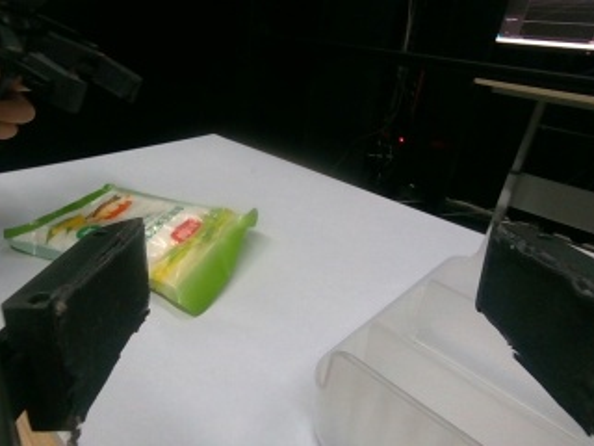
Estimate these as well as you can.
<question>How far away from the viewer does point 476,210 sit? (Unit: mm)</question>
<answer>2059</answer>
<question>Which one is more distant from the lens: the tray seen at 437,370 or point 531,77?</question>
<answer>point 531,77</answer>
<question>I'm wondering how far point 511,194 is from the tray seen at 437,370. (Unit: mm)</question>
<answer>1665</answer>
<question>Kindly provide the distance between point 43,242 and point 476,210. (Unit: mm)</question>
<answer>2031</answer>
<question>How far is point 101,372 away from point 451,155? (Unit: mm)</question>
<answer>2165</answer>
<question>Depth to point 43,242, please. (Unit: mm)</question>
<answer>374</answer>
<question>Find the distance between point 451,155 and the camera. (Unit: mm)</question>
<answer>2053</answer>
<question>Distance of point 101,372 from the lens? (Unit: mm)</question>
<answer>76</answer>
